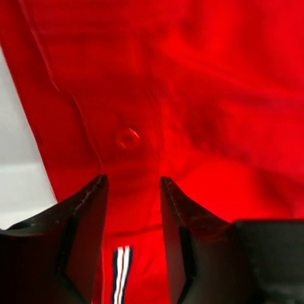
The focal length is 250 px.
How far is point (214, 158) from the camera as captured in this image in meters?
0.177

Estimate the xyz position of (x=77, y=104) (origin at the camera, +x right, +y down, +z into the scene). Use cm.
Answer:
(-4.1, -2.6, 13.5)

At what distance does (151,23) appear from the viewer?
12.3 centimetres

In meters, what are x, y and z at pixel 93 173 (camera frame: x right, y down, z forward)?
(-0.038, 0.014, 0.158)

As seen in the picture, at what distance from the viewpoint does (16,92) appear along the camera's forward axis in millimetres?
123

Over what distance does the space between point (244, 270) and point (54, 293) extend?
0.192ft

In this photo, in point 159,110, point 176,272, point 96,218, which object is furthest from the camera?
point 159,110

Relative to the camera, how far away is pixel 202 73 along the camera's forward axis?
0.474 feet

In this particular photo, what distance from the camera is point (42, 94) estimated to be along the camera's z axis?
128mm

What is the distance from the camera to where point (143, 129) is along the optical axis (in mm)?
151

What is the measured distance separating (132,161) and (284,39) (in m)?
0.113

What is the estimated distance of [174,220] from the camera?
0.083 m

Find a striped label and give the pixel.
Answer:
(121, 272)

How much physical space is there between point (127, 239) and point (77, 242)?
119 millimetres

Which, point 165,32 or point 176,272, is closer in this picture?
point 176,272

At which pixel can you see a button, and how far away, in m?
(127, 138), 0.152 m

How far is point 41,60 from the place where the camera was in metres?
0.120

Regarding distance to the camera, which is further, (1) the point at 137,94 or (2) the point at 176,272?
(1) the point at 137,94

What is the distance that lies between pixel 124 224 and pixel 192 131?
0.085 metres
